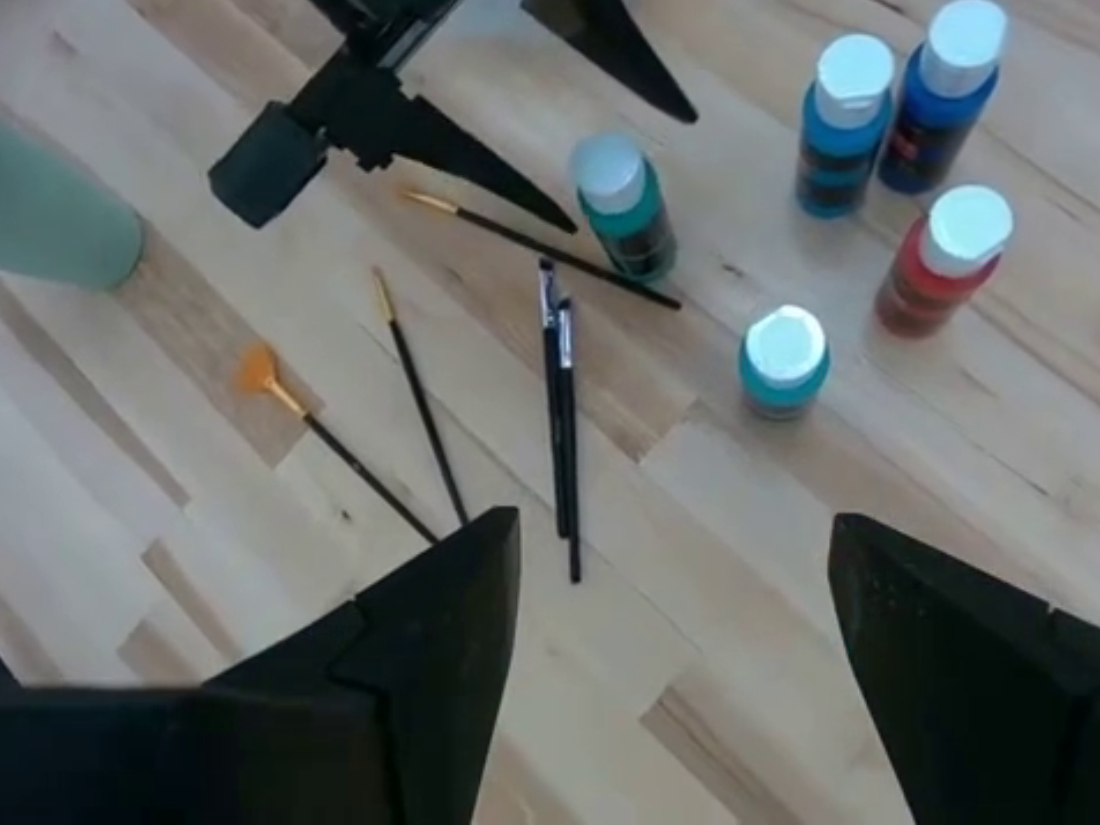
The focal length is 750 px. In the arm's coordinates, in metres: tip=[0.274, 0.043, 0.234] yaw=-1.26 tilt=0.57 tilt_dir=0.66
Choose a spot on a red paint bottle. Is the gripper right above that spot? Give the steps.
Red paint bottle: pixel (948, 255)
Going straight down, the gripper lands at: (748, 543)
Gap right in the image ≈ 0.073 m
Gap up in the image ≈ 0.097 m
Image right, in the arm's axes = (cos(yaw), sin(yaw)) = (cos(-1.26), sin(-1.26)) = (0.306, -0.952)
Image up, in the arm's axes = (-sin(yaw), cos(yaw)) = (0.952, 0.306)
Move = gap right · image right + gap up · image up = 0.073 · (0.306, -0.952) + 0.097 · (0.952, 0.306) = (0.115, -0.040) m
Goal = tip + move = (0.274, 0.043) + (0.115, -0.040) = (0.389, 0.003) m
Distance to move = √(0.115² + (-0.040)²) = 0.122 m
Lined up (within 0.02 m)? 0.122 ≥ 0.02, so no
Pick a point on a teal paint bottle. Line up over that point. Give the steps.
Teal paint bottle: pixel (615, 176)
Going straight down, the gripper lands at: (748, 543)
Gap right in the image ≈ -0.041 m
Gap up in the image ≈ 0.134 m
Image right, in the arm's axes = (cos(yaw), sin(yaw)) = (cos(-1.26), sin(-1.26)) = (0.306, -0.952)
Image up, in the arm's axes = (-sin(yaw), cos(yaw)) = (0.952, 0.306)
Move = gap right · image right + gap up · image up = -0.041 · (0.306, -0.952) + 0.134 · (0.952, 0.306) = (0.115, 0.080) m
Goal = tip + move = (0.274, 0.043) + (0.115, 0.080) = (0.389, 0.123) m
Distance to move = √(0.115² + 0.080²) = 0.140 m
Lined up already (within 0.02 m)? 0.140 ≥ 0.02, so no
